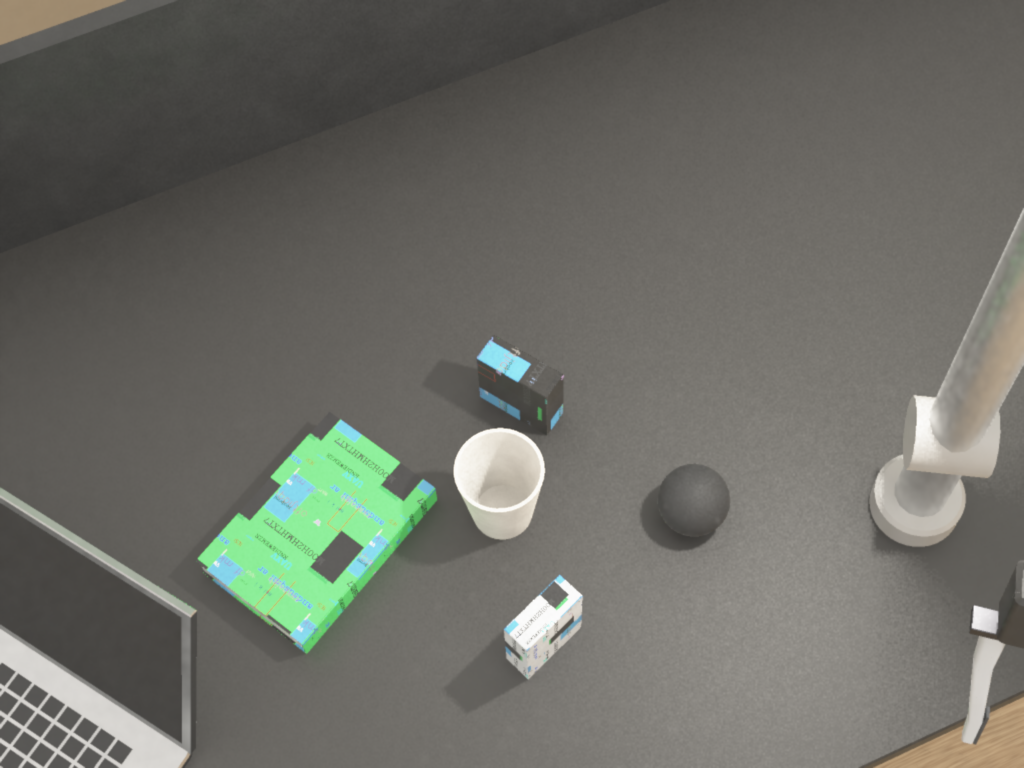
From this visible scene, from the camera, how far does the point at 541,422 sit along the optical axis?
1.554 meters

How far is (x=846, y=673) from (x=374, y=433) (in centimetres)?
49.4

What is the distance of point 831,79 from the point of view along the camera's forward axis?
1748 mm

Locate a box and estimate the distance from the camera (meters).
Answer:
(520, 384), 1.508 meters

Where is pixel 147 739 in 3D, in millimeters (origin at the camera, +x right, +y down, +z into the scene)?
(-321, 313, 1443)

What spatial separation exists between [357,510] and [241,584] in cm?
12.5

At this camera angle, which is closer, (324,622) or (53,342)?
(324,622)

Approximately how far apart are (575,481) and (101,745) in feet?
1.610

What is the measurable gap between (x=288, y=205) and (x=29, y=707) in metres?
0.565

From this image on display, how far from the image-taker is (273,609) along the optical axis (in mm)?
1474

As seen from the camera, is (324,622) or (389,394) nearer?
(324,622)

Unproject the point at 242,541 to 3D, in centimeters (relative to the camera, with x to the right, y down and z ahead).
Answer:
(-24.7, 14.4, 150.3)

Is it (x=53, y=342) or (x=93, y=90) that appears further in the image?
(x=53, y=342)

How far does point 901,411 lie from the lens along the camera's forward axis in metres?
1.576

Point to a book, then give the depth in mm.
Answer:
(317,531), 1506 mm

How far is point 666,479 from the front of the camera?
149.8 cm

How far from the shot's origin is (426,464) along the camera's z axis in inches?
61.60

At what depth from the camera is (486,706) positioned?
4.793ft

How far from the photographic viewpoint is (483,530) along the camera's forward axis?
1520 mm
